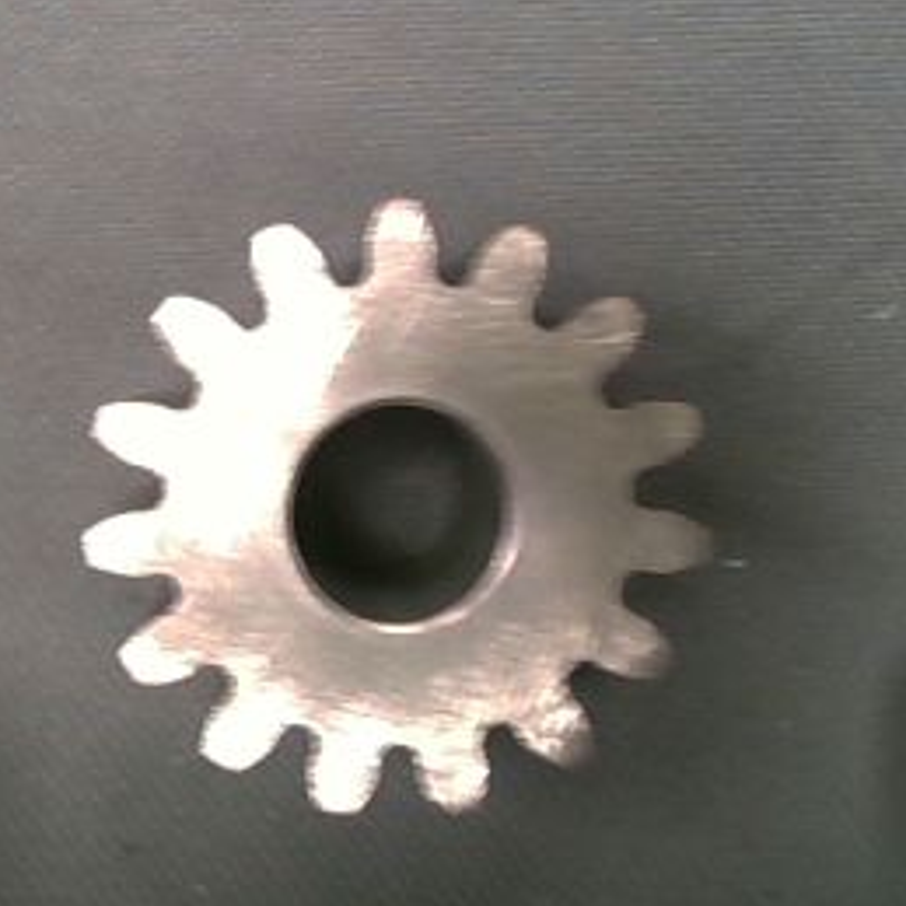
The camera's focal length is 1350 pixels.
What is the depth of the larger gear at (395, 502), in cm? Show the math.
Real size ≈ 4.5 cm
Endpoints: (395, 201), (395, 746)
Size in pixels = 746 - 201 = 545 px
Depth = focal length * real size / size in pixels = 1350 * 4.5 / 545 = 11.1 cm
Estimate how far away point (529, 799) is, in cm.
11.9
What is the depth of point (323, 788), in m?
0.11
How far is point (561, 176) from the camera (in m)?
0.12
